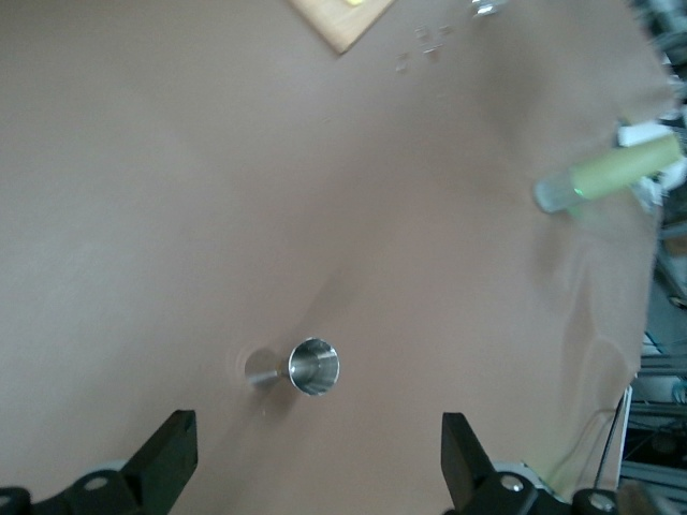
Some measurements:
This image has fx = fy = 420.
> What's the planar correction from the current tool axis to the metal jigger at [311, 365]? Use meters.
0.022 m left, then 0.050 m down
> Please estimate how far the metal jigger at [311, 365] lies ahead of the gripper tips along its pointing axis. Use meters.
Roughly 0.211 m
